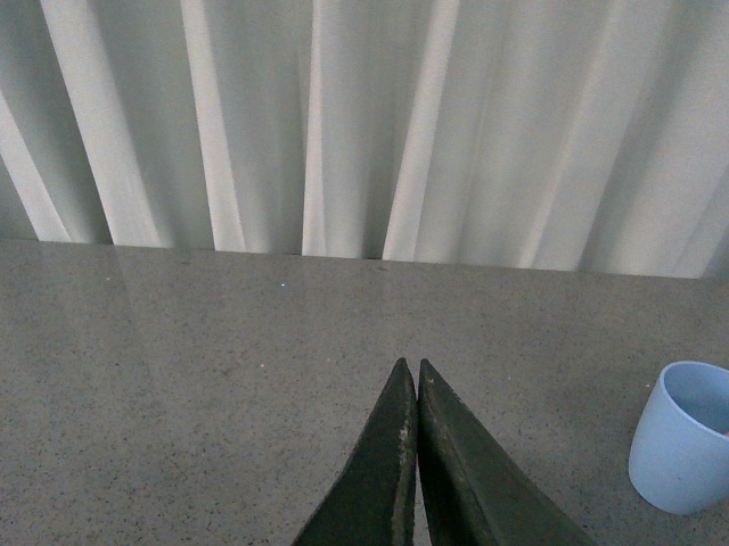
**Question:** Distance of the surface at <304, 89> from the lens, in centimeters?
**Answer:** approx. 57.2 centimeters

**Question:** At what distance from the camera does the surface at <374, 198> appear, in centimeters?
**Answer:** approx. 64.5 centimeters

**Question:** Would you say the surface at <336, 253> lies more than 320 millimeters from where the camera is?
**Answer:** yes

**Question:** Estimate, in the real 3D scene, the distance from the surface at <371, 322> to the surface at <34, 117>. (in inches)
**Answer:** approx. 20.0 inches

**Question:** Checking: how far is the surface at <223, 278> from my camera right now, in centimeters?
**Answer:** approx. 62.7 centimeters

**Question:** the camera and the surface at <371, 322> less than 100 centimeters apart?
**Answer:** yes

